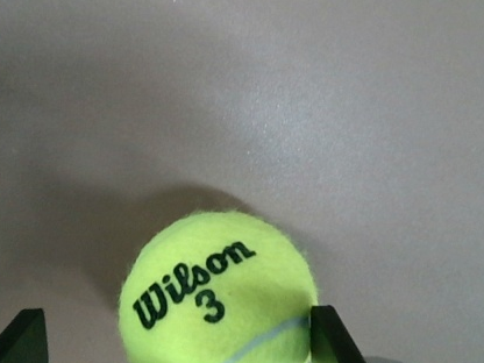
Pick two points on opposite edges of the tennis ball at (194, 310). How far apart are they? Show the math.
Real size: about 6.0 cm
Opposite edges: (120, 300), (307, 327)
Apparent size = sqrt((307 - 120)^2 + (327 - 300)^2) = 189 px
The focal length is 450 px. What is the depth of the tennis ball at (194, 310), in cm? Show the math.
Distance = focal length * real size / apparent size = 450 * 6.0 / 189 = 14.3 cm
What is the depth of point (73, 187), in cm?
17.9
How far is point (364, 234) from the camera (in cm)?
19.2
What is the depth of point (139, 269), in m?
0.15
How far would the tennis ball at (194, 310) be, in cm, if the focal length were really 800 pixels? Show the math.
Distance = focal length * real size / apparent size = 800 * 6.0 / 189 = 25.4 cm
